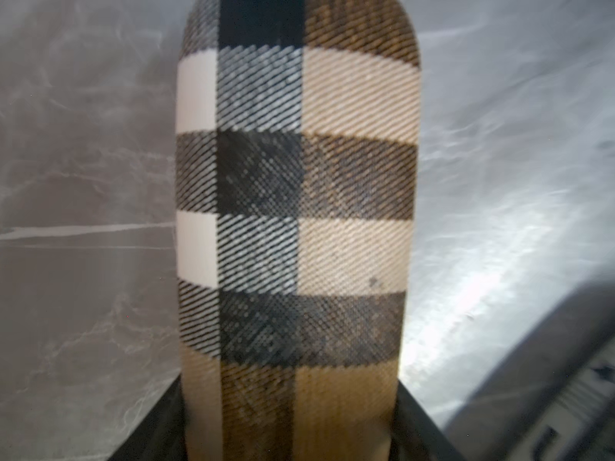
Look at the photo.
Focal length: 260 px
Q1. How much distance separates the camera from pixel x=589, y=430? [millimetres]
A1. 103 mm

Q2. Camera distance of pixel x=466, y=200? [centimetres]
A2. 11.8 cm

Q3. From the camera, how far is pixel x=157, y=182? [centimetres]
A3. 12.0 cm

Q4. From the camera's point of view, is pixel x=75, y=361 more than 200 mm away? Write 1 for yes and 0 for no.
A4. 0

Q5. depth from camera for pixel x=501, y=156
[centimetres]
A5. 11.6 cm

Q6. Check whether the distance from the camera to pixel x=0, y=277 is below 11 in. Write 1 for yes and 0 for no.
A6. 1

